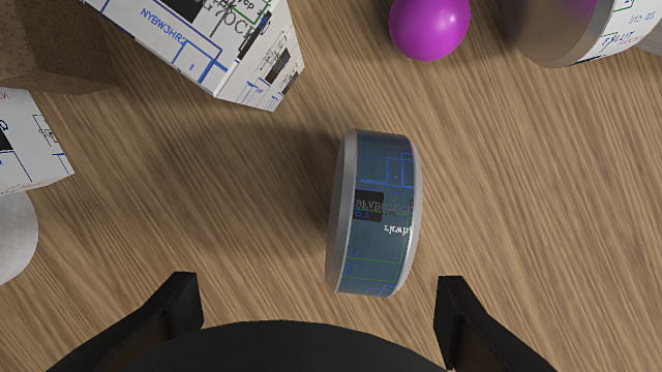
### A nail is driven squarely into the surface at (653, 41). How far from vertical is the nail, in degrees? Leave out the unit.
90

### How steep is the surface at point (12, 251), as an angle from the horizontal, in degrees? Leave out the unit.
87

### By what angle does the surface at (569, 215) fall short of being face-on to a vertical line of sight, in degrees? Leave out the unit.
0

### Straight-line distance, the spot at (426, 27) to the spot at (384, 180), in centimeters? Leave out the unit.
8.4

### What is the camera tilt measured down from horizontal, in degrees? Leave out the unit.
80

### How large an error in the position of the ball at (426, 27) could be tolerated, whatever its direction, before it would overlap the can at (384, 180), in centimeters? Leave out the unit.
4.4

